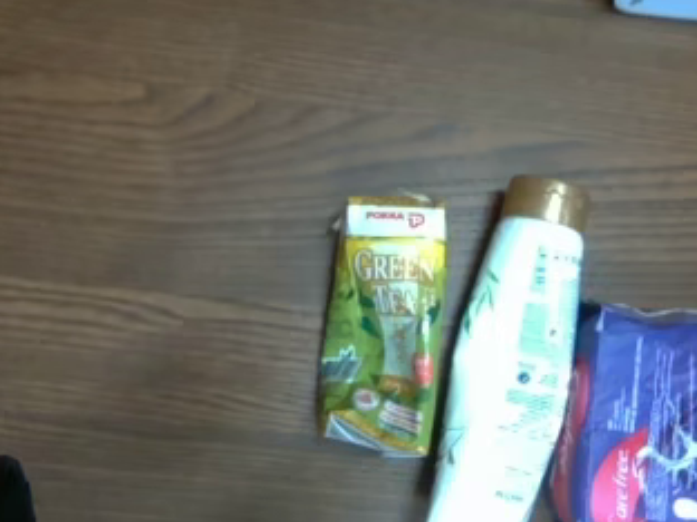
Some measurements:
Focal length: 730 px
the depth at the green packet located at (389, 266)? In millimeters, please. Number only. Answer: 375
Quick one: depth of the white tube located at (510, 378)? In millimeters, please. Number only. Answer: 390
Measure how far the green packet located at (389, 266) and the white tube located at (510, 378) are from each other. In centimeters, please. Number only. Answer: 9.0
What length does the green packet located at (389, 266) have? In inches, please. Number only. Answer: 5.1
